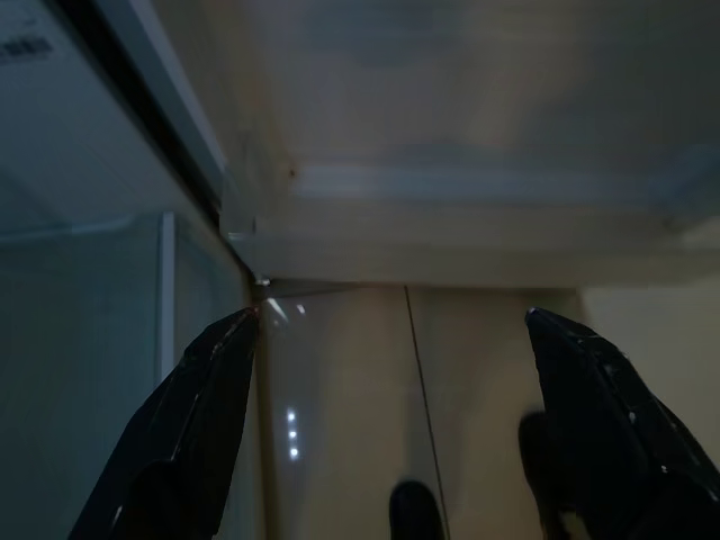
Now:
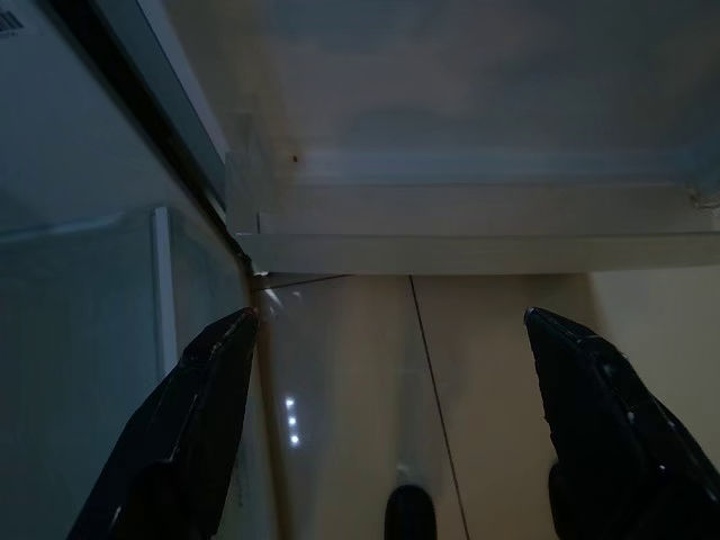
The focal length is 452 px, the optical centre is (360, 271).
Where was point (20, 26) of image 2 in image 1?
[51, 49]
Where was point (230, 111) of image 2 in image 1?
[229, 125]
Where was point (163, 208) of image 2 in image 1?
[170, 214]
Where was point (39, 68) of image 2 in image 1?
[65, 83]
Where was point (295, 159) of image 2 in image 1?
[292, 173]
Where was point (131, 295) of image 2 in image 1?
[135, 293]
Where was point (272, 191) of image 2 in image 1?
[270, 201]
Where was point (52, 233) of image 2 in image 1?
[68, 234]
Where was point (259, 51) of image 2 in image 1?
[258, 72]
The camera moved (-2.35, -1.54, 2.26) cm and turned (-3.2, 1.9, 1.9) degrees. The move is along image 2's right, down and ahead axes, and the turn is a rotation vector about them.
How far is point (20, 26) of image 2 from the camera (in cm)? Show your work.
Match in image 1: (51, 49)
Lens distortion: small
Corrected for the turn = (51, 49) rotated by (3.2, -1.9, -1.9) degrees = (11, 22)
Disparity in x = 11 - 20 = -9 px, too small to triangulate
Depth ≈ 23.9 cm
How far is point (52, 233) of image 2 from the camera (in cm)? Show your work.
Match in image 1: (68, 234)
Lens distortion: small
Corrected for the turn = (68, 234) rotated by (3.2, -1.9, -1.9) degrees = (43, 218)
Disparity in y = 218 - 233 = -15 px
Pixels from centre = 218 - 271 = -53 px
Depth = (focal length × move down - pixels from centre × move ahead) / disparity = (452 × (-1.54) - (-53) × 2.26) / (-15) = (-696.08 - (-119.78)) / (-15) = -576.3 / (-15) = 38.4 cm
